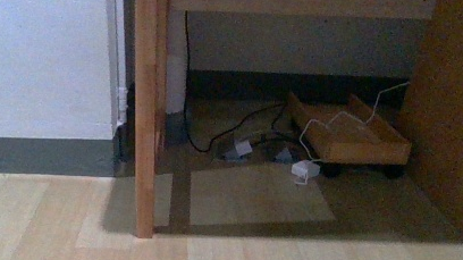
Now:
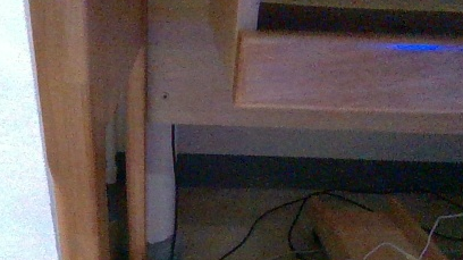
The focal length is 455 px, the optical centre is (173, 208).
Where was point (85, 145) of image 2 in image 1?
moved
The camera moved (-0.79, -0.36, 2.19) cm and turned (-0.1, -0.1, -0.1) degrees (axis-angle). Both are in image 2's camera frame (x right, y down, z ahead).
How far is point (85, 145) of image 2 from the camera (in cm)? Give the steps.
Same point in image 1: it moved, so can't triangulate
Depth by eye ≈ 33.0 cm
